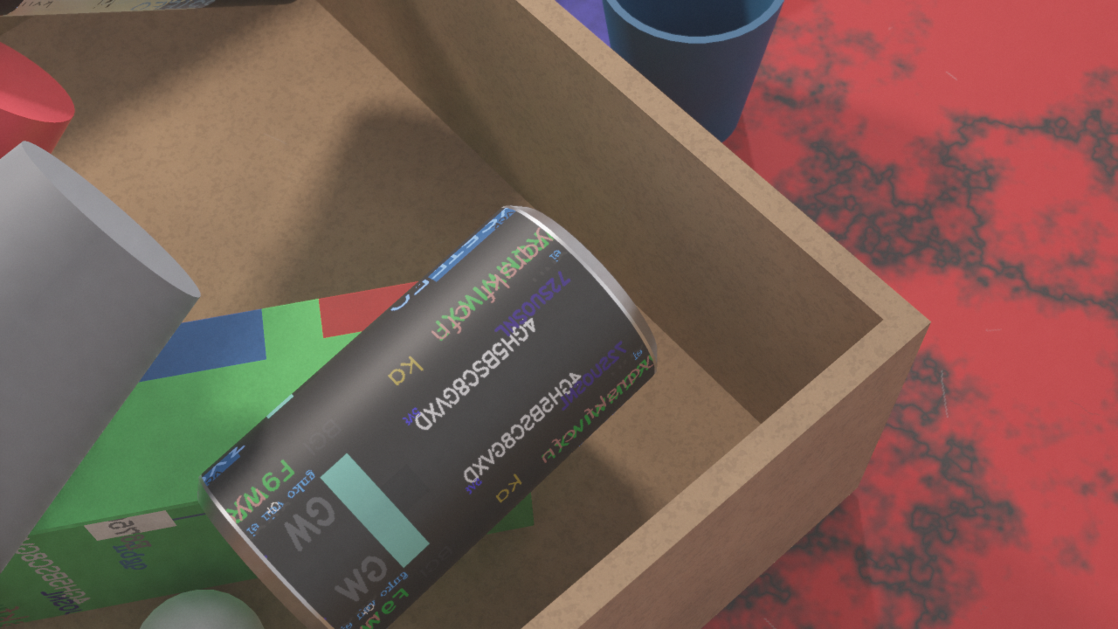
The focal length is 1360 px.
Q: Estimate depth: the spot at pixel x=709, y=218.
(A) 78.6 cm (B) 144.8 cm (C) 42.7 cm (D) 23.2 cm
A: C
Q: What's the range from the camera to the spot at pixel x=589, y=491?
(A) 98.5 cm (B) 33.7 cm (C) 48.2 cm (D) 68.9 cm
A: C
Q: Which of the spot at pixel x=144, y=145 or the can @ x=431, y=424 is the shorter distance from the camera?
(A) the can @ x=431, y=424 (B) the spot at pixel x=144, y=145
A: A
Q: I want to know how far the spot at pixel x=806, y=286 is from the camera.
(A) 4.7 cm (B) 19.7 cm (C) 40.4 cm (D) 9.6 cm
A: C
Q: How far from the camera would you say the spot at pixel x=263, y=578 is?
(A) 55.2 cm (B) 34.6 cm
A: B
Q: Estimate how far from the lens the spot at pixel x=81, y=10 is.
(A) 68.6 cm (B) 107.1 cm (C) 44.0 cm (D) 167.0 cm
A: C
